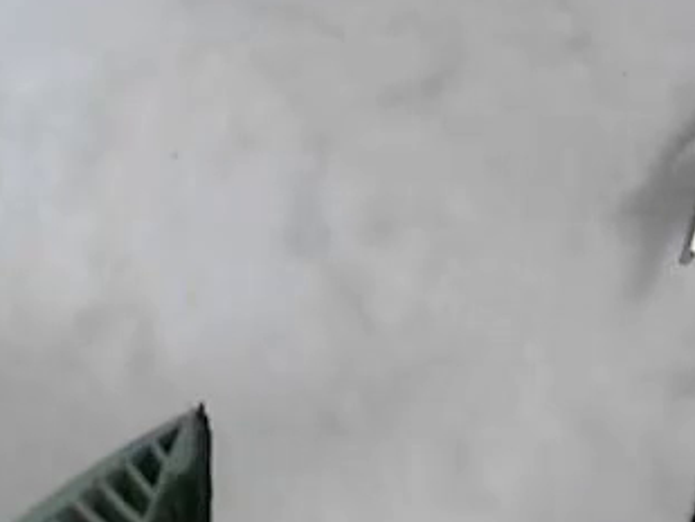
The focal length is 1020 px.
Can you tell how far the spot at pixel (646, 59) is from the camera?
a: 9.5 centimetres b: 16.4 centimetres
b: 16.4 centimetres

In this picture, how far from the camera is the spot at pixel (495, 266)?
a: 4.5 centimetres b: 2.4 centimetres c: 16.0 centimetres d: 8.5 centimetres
c: 16.0 centimetres

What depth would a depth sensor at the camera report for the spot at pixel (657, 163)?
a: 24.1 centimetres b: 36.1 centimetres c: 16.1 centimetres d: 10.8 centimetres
c: 16.1 centimetres

